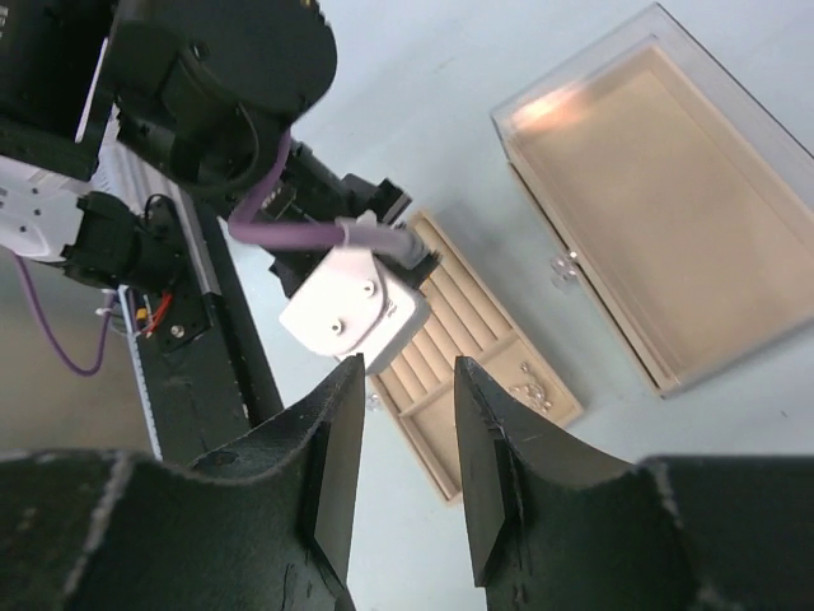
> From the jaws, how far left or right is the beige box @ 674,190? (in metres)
0.196 metres to the right, approximately.
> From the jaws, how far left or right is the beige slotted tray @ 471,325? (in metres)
0.052 metres to the right, approximately.
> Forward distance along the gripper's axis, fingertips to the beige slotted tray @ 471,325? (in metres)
Something like 0.180 metres.
